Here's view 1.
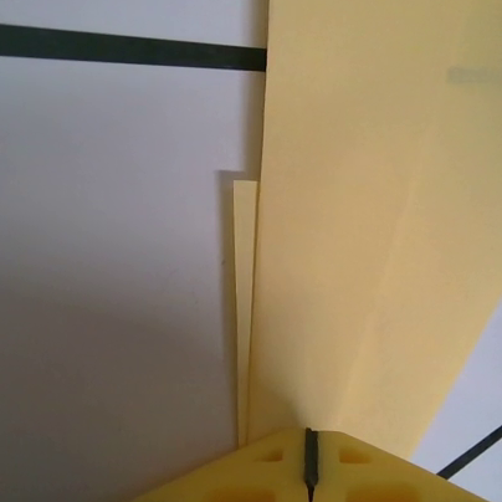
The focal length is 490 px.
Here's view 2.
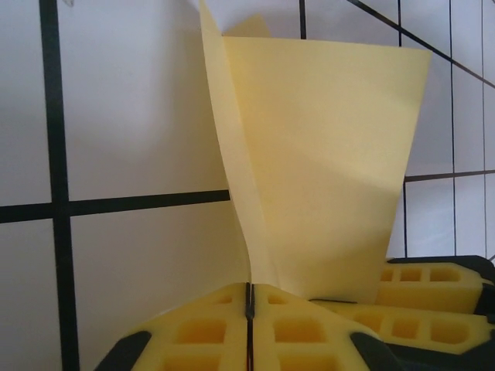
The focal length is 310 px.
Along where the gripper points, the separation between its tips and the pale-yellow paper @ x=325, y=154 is 4.0 centimetres.
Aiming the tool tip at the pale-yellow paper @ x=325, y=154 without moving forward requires 2.8 centimetres to the right and 3.2 centimetres up.
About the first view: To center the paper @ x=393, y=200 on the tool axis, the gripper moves 1.8 centimetres to the right and 3.9 centimetres up.
